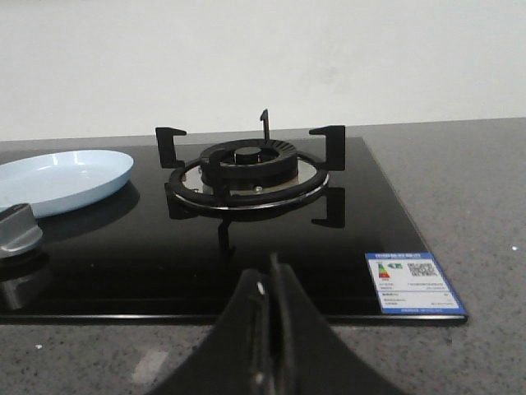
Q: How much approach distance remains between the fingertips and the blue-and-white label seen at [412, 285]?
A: Around 12.1 centimetres forward.
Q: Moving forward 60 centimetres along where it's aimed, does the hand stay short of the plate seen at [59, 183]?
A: No.
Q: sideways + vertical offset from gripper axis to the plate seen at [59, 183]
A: To center the plate seen at [59, 183] on the tool axis, the gripper moves 24.6 centimetres left and 9.5 centimetres down.
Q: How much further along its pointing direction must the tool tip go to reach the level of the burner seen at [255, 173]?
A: About 28.6 centimetres along the axis.
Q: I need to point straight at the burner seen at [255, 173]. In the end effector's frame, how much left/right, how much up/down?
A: Aligning the claw with the burner seen at [255, 173] in the tool frame takes 1.0 centimetres left and 5.7 centimetres down.
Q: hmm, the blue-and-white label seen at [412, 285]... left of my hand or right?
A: Going by the photo, right.
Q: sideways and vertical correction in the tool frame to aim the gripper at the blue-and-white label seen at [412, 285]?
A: To center the blue-and-white label seen at [412, 285] on the tool axis, the gripper moves 9.1 centimetres right and 7.7 centimetres down.
